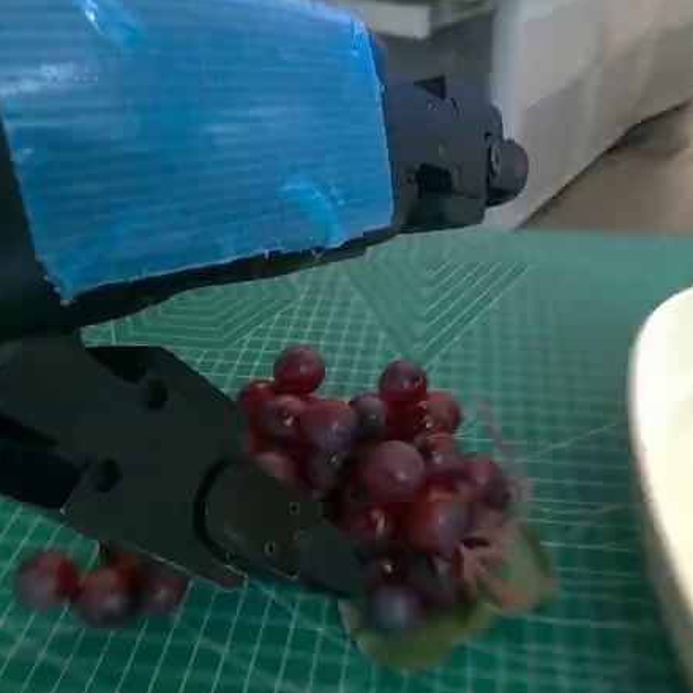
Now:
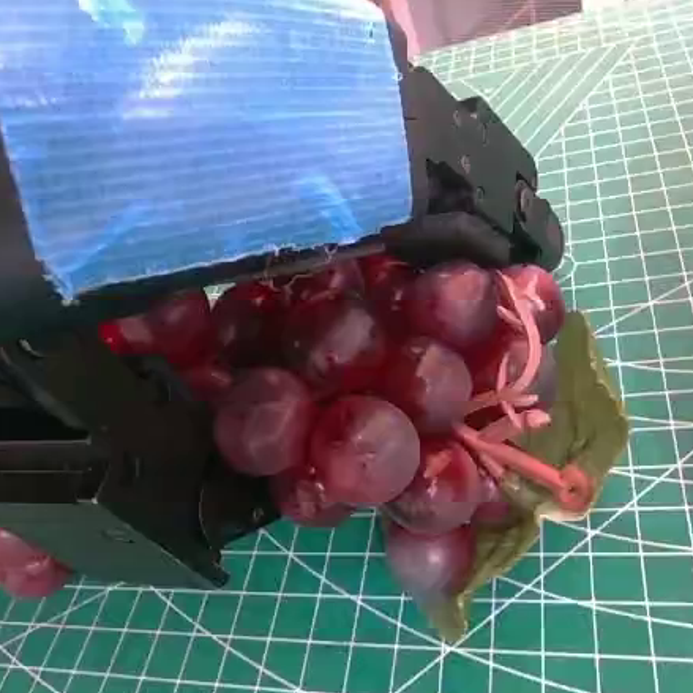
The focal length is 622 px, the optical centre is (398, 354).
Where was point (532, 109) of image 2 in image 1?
[458, 295]
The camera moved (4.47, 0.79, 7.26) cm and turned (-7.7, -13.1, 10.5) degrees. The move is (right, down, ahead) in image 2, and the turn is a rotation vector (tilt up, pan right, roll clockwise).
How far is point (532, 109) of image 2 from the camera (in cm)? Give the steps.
Match in image 1: (458, 295)
Lens distortion: small
Corrected for the turn = (458, 295) rotated by (7.7, 13.1, -10.5) degrees = (589, 180)
Disparity in y = 180 - 109 = 71 px
Pixels from centre = 180 - 354 = -174 px
Depth = (focal length · move down - pixels from centre · move ahead) / disparity = (622 · 0.79 - (-174) · 7.26) / 71 = (491.38 - (-1263.24)) / 71 = 1754.62 / 71 = 24.7 cm
